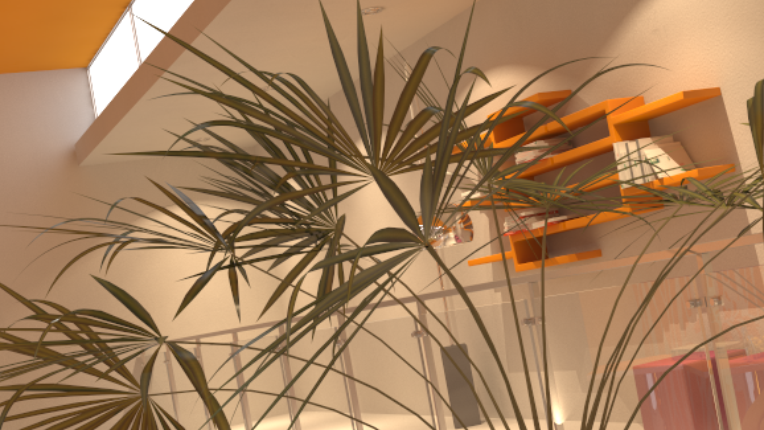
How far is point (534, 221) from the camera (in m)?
6.732
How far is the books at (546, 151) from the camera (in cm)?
652.9
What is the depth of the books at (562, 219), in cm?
647.0
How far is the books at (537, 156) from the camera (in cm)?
651.4
